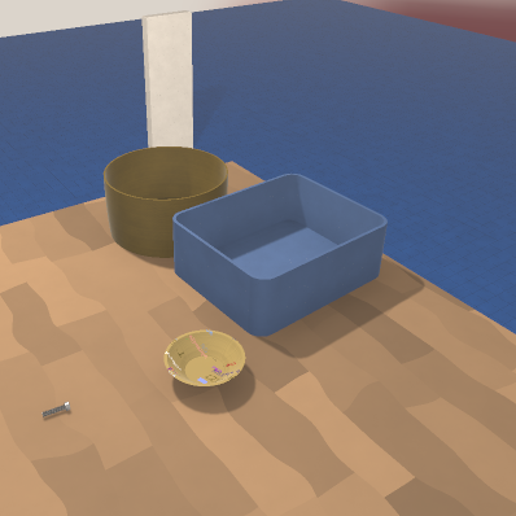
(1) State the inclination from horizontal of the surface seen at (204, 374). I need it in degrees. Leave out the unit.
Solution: 0
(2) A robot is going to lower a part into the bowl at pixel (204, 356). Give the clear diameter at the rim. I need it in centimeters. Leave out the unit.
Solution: 8.8
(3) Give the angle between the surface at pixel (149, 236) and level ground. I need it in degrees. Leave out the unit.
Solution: 87
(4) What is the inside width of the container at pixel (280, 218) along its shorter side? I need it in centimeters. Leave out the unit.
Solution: 19.6
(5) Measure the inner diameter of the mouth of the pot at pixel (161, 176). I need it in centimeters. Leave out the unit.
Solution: 19.1
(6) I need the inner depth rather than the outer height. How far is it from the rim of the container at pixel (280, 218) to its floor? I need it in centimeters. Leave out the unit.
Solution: 8.5
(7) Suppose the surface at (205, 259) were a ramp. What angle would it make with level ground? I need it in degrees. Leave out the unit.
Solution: 90
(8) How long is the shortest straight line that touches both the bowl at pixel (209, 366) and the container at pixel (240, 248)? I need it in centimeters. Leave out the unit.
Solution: 4.5
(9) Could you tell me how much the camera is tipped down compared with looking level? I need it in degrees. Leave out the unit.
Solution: 33
